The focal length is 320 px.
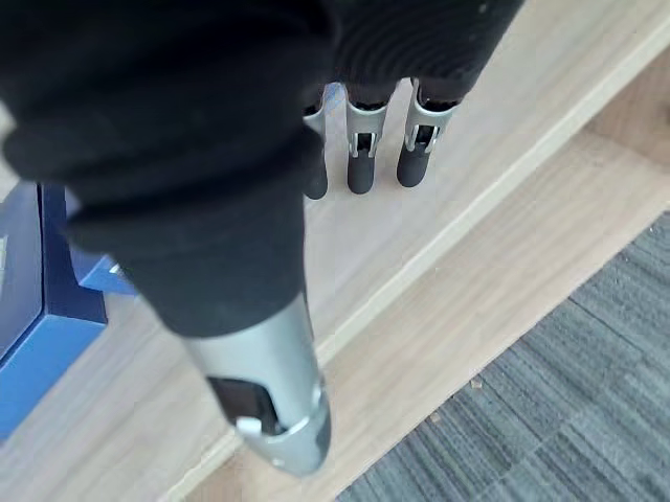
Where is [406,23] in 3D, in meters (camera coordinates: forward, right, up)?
(0.046, 0.012, 0.035)

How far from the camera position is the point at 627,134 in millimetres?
405

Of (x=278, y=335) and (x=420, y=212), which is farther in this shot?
(x=420, y=212)

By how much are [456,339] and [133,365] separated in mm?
426

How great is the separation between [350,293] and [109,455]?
6.53 inches

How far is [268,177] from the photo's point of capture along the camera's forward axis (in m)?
0.046

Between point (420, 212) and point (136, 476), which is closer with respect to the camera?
point (420, 212)

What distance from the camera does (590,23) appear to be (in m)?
0.127

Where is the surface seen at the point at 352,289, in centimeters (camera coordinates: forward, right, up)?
(13.7, 1.2, -1.1)

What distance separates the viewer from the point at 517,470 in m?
0.438

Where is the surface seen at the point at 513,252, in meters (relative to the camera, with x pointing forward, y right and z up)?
(0.470, 0.279, 0.015)

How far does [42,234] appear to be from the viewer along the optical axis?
23.9 centimetres

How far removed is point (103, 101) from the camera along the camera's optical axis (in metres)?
0.035

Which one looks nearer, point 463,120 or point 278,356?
point 278,356

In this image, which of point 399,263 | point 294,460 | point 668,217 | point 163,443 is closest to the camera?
point 294,460

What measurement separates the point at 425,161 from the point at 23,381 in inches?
11.13

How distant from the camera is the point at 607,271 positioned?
1.499 ft

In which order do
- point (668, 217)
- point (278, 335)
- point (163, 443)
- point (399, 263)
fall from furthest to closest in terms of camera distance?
point (668, 217) > point (163, 443) > point (399, 263) > point (278, 335)

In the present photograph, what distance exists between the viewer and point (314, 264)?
5.86 inches

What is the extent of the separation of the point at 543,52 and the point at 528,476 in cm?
51.9

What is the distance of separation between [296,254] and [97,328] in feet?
0.707

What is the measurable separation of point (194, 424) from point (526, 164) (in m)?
0.189

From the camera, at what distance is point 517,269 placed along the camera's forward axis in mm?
461
